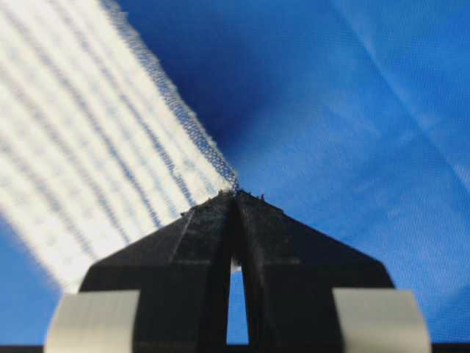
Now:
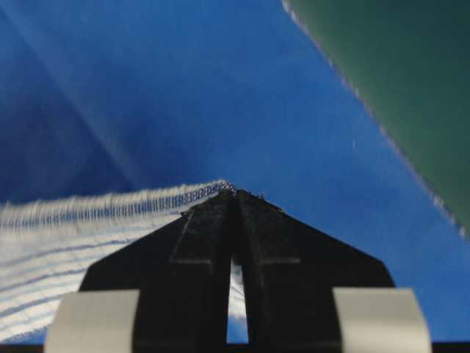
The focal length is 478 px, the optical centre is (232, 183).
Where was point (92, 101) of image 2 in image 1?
out of view
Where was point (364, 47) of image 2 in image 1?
out of view
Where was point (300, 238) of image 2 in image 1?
on the gripper
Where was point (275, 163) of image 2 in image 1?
out of view
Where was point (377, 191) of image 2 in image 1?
out of view
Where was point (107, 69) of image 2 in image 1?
out of view
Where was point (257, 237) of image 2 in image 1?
on the gripper
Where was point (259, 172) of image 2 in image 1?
out of view
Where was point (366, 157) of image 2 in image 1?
out of view
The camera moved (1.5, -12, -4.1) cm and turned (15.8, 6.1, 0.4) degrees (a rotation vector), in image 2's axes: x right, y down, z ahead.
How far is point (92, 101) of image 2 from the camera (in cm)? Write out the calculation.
Match in image 1: out of view, so can't triangulate
Depth ≈ 32.2 cm
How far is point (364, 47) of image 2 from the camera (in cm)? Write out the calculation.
Match in image 1: out of view, so can't triangulate
Depth ≈ 35.9 cm
